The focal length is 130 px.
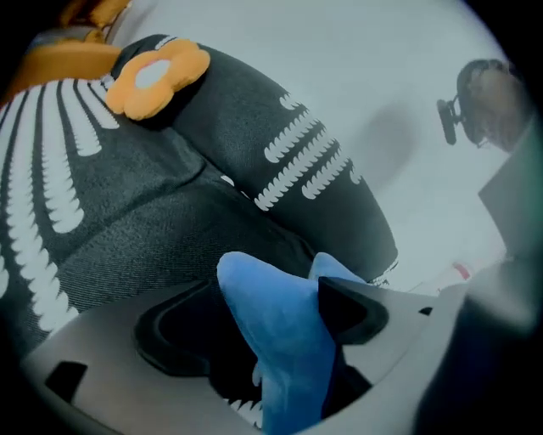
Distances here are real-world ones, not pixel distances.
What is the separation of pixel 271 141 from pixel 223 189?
0.548 feet

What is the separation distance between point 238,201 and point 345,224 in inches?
12.37

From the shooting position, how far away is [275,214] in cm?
34.5

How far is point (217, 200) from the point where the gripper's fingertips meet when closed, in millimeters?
199

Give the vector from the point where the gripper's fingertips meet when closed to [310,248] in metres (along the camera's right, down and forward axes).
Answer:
(0.127, 0.042, 0.274)

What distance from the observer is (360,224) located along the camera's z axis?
35.2cm

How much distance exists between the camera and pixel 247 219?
28.5 centimetres

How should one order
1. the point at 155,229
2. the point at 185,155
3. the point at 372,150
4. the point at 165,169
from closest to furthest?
the point at 155,229 < the point at 165,169 < the point at 185,155 < the point at 372,150

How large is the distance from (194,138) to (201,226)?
0.277m

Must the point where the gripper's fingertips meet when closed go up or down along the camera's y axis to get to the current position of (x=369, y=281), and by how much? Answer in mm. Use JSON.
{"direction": "down", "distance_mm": 212}

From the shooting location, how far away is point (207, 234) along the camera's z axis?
0.600ft

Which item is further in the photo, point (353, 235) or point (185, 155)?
point (353, 235)

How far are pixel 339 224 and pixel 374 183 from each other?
7.63 inches

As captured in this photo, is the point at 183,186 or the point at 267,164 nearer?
the point at 183,186

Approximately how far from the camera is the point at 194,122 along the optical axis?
0.911 feet

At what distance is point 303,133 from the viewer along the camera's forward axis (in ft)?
0.927

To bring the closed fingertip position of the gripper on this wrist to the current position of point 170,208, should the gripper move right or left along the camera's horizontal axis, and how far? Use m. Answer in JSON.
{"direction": "left", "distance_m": 0.152}

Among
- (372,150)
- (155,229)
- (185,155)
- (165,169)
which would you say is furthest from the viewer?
(372,150)

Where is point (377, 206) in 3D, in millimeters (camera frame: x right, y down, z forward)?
(373, -38, 355)

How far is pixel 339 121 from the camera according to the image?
288mm

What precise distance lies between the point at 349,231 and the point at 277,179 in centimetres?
27.1

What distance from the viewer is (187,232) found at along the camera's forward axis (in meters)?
0.161

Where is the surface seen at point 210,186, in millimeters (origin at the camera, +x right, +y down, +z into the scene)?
(-126, -70, 267)

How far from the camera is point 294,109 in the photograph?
266 mm

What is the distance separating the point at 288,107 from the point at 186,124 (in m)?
0.285

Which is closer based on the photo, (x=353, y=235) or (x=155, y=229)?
(x=155, y=229)

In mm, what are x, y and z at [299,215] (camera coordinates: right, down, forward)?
(88, -8, 343)
